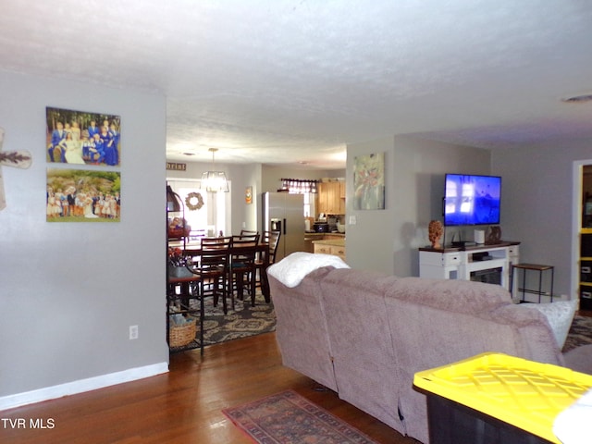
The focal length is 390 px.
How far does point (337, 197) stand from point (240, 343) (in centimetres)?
540

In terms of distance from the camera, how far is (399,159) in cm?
508

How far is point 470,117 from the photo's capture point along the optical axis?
13.6 ft

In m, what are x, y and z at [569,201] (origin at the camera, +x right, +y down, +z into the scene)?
(3.77, -0.29, 5.41)

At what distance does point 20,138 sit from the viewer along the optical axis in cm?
272

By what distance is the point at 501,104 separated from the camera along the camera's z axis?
11.9ft

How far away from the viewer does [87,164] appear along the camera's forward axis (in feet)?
9.66

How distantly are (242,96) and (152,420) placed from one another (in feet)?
8.19

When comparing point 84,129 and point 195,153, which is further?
point 195,153

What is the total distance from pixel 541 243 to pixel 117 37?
19.5 feet

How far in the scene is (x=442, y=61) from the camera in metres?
2.55

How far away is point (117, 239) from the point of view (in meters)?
3.08

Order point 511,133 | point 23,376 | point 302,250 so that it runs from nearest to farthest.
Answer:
point 23,376, point 511,133, point 302,250

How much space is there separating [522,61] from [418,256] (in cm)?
316

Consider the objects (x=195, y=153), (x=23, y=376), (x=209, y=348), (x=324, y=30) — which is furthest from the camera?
(x=195, y=153)

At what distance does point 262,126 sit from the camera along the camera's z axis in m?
4.46

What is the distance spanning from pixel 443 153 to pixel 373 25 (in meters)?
3.96

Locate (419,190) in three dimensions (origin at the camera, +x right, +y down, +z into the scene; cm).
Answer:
(168, -43, 534)

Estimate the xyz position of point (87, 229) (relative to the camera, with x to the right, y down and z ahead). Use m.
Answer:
(-1.57, 0.06, 2.96)

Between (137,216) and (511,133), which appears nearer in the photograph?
(137,216)

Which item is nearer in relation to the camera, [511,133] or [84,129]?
[84,129]

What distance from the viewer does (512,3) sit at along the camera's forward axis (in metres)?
1.81

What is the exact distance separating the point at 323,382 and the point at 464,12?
2368mm
